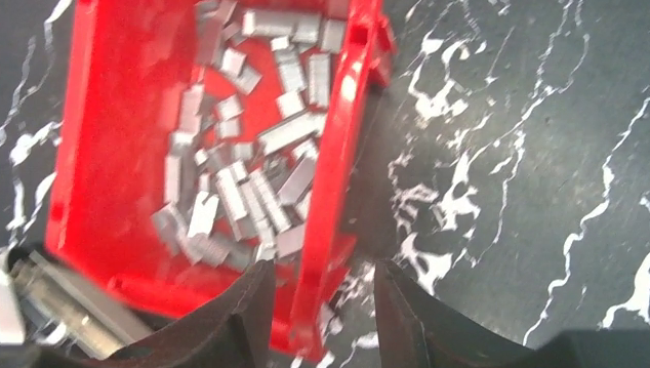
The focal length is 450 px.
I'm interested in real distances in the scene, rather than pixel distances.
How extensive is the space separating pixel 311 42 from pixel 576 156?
0.472 ft

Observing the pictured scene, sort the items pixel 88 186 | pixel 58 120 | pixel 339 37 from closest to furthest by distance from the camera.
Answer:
pixel 88 186
pixel 339 37
pixel 58 120

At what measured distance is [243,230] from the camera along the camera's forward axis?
0.24 m

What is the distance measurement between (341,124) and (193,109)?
0.12 meters

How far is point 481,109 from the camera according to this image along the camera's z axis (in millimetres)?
221

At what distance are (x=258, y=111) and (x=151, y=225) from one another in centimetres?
8.5

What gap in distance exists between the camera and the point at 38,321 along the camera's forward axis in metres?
0.27

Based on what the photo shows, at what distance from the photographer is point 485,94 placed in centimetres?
22.1

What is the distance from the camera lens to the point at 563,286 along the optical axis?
8.53 inches

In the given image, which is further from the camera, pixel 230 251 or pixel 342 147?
pixel 230 251

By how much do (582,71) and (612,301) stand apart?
0.370 feet

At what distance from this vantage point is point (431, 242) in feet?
0.75

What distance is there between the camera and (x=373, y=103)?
233mm

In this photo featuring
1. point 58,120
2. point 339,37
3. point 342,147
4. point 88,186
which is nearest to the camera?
point 342,147

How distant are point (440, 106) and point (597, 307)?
0.413ft

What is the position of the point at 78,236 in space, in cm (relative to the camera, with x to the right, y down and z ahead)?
(-10.8, 2.3, 19.4)

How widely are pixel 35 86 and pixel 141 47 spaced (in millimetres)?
119

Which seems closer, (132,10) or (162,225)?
(132,10)

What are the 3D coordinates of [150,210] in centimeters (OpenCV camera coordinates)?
(-9.4, 1.5, 24.0)

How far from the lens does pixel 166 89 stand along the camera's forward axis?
0.763 feet

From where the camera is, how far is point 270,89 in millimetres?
242

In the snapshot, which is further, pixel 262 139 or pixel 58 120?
pixel 58 120

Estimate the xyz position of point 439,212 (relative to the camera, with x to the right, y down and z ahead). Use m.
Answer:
(0.059, 0.015, 0.228)
